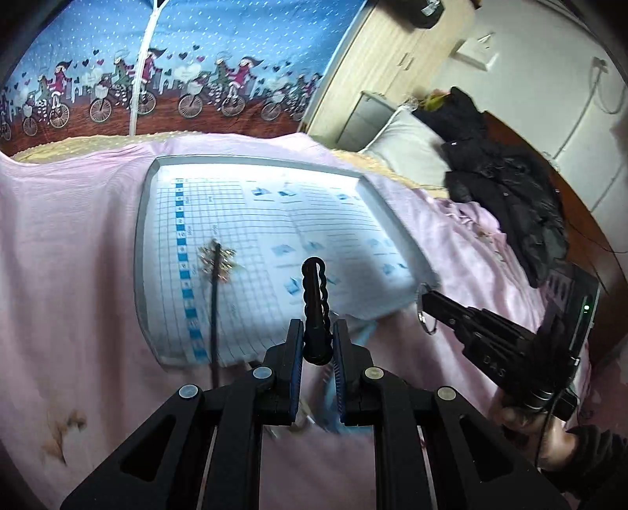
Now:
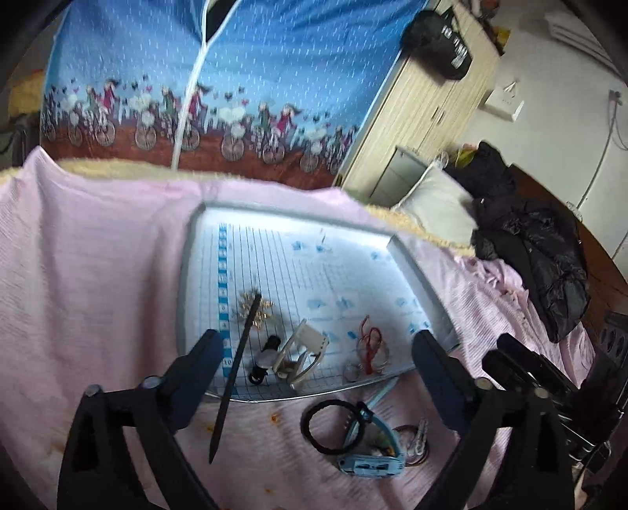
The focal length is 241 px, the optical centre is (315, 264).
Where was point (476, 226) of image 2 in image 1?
[448, 169]
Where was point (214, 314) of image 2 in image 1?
[175, 272]
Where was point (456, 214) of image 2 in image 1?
[426, 156]
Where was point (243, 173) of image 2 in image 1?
[203, 129]
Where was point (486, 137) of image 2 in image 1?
[457, 84]
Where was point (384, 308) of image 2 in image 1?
[355, 249]
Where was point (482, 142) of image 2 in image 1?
[453, 88]
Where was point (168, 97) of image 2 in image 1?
[121, 65]
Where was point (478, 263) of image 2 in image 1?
[452, 205]
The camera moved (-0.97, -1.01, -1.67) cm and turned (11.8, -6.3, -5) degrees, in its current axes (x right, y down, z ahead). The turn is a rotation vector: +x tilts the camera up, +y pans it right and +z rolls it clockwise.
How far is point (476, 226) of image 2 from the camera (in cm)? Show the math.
Same point in image 1: (448, 169)
Lens distortion: too large to triangulate
Depth by eye ≈ 74.9 cm
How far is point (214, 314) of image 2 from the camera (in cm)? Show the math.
Same point in image 1: (175, 272)
Lens distortion: too large to triangulate
Depth by eye ≈ 22.4 cm
